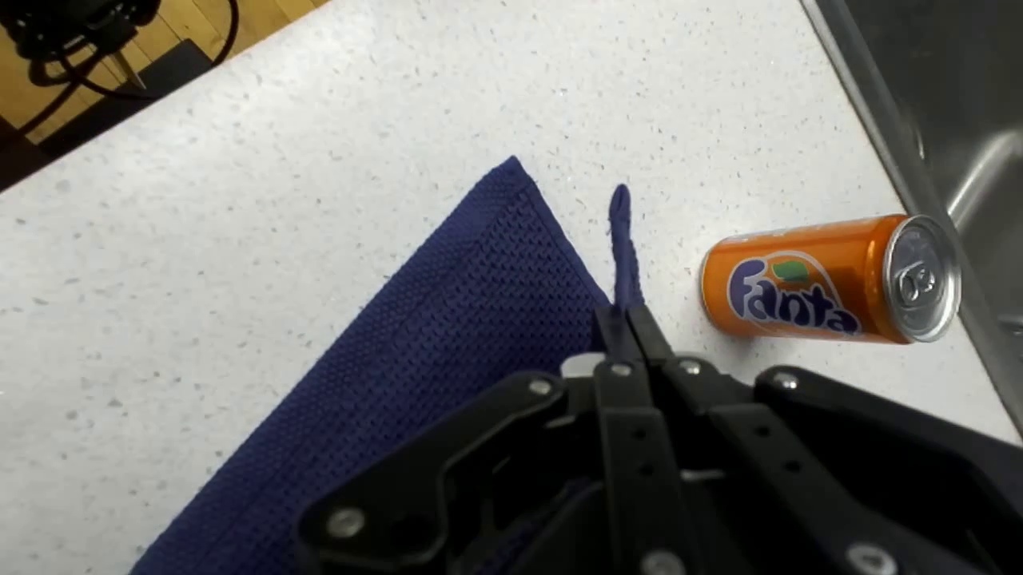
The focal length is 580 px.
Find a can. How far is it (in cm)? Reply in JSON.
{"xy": [843, 280], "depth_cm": 24.9}
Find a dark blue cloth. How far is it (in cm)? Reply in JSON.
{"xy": [477, 314], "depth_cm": 26.1}
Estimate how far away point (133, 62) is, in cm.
90.1
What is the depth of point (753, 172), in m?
0.350
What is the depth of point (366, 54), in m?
0.245
